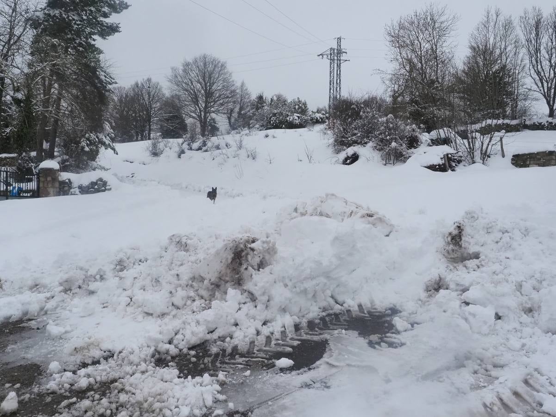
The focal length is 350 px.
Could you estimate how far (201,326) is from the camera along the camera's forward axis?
3752 millimetres

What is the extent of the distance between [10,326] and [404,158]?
14387mm

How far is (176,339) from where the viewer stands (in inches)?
141

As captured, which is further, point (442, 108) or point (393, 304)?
point (442, 108)

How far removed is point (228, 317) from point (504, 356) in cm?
277

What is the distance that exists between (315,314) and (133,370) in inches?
85.2

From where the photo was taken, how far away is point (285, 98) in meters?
33.8

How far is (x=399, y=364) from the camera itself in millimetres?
3235

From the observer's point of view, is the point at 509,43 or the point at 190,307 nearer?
the point at 190,307

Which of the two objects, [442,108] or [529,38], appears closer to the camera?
[442,108]

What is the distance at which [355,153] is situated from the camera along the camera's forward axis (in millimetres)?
15927

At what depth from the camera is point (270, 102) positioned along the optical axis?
112ft

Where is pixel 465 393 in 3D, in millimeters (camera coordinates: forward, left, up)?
(2841, -1512, -1496)

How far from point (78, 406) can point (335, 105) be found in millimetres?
21156

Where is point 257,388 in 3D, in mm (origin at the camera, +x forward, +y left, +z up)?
(2918, 173, -1526)

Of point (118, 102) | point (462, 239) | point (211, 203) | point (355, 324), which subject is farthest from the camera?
point (118, 102)

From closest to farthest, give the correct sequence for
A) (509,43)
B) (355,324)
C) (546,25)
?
1. (355,324)
2. (509,43)
3. (546,25)

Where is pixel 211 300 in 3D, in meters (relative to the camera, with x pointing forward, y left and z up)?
(4.41, 0.86, -1.18)

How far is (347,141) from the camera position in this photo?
1757 cm

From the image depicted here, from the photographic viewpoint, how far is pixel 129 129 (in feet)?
86.6

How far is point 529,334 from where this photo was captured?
360cm

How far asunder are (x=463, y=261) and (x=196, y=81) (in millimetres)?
22144

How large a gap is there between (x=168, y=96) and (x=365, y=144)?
1493 cm
